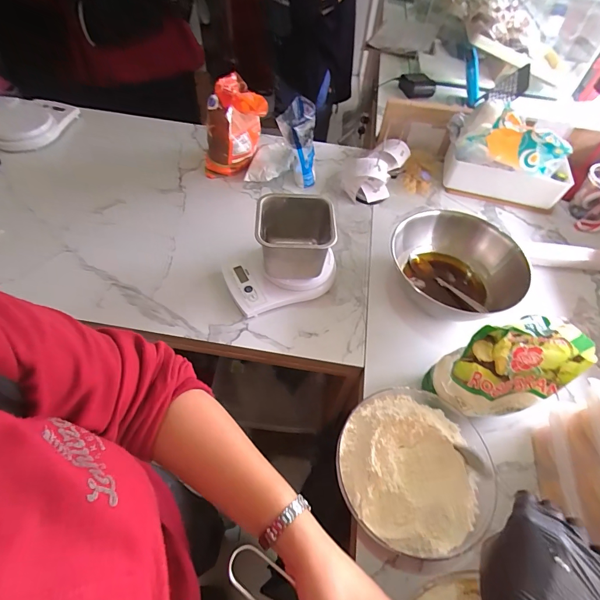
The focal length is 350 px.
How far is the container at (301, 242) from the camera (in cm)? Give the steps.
Edges: (294, 194), (294, 280)
True span: about 14.2 cm
Span in pixels = 280 - 194 = 86 px
Distance = focal length * true span / span in pixels = 350 * 14.2 / 86 = 57.8 cm
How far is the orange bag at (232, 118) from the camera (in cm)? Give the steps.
Edges: (236, 72), (232, 175)
True span: about 21.7 cm
Span in pixels = sqrt((236 - 232)^2 + (175 - 72)^2) = 103 px
Distance = focal length * true span / span in pixels = 350 * 21.7 / 103 = 73.7 cm
